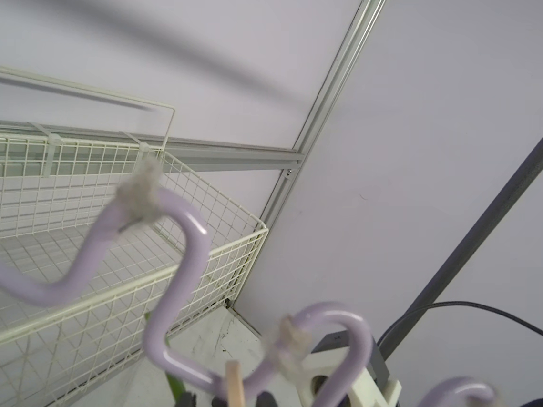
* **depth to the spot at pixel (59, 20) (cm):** 22.2
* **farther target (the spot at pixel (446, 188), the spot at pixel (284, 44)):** spot at pixel (446, 188)
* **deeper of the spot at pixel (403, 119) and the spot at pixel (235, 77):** spot at pixel (403, 119)
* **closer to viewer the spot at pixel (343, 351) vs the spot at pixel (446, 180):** spot at pixel (343, 351)
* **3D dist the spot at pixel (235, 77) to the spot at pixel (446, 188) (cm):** 43.2
